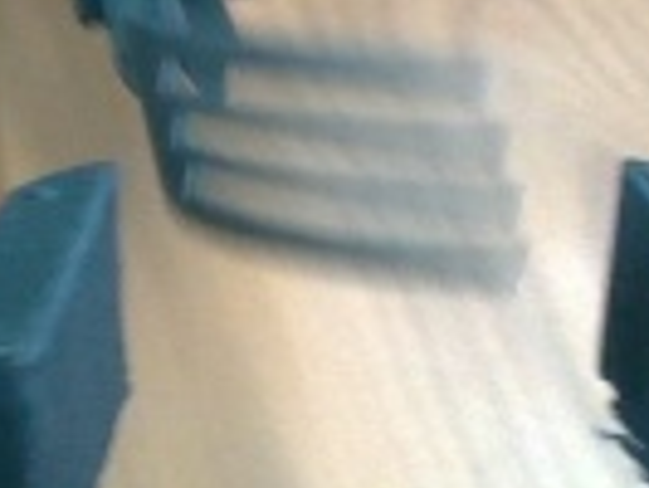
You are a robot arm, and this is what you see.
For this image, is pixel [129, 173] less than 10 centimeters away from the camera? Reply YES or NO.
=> NO
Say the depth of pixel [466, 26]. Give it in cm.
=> Estimated at 27.6 centimeters.
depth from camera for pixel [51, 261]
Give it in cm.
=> I'd estimate 8.4 centimeters.
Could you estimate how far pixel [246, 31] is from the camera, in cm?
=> Depth: 28.0 centimeters.
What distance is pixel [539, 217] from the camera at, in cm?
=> That's 24.3 centimeters.
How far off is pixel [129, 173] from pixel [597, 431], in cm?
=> approx 12.5 centimeters
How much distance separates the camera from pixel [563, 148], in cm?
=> That's 25.2 centimeters.
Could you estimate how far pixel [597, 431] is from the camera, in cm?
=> Close to 21.5 centimeters.
